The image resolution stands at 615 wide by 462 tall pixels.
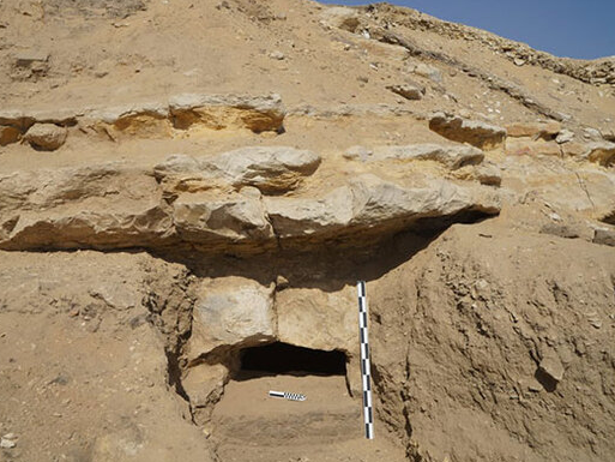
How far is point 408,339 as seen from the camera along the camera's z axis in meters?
4.88

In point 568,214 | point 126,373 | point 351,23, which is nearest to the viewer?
point 126,373

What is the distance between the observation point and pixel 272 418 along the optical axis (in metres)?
4.70

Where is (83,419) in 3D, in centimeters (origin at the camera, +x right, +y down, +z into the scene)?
(-164, 138, 320)

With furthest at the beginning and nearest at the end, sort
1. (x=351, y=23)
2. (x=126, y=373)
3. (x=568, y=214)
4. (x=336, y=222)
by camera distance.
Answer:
(x=351, y=23)
(x=568, y=214)
(x=336, y=222)
(x=126, y=373)

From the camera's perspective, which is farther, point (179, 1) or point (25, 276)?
point (179, 1)

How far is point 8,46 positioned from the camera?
553 centimetres

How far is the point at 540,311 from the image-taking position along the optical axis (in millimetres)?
4211

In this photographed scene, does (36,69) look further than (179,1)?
No

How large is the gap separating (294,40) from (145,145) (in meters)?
3.54

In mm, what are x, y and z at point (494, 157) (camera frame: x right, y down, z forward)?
(2502, -986, 6191)

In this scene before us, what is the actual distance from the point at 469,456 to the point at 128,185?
4049mm

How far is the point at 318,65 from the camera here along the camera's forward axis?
6.48 metres

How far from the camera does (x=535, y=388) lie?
4.09 m

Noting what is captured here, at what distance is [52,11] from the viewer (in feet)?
19.8

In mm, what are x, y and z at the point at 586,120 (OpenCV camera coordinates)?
(4472, -1777, 7488)

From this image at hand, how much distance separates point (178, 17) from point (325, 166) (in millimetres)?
3536

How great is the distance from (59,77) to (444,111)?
489 cm

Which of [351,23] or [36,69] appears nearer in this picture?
[36,69]

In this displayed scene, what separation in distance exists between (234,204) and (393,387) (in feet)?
8.40

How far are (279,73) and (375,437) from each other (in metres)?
4.55

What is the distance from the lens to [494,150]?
623cm

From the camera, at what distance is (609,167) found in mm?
6760
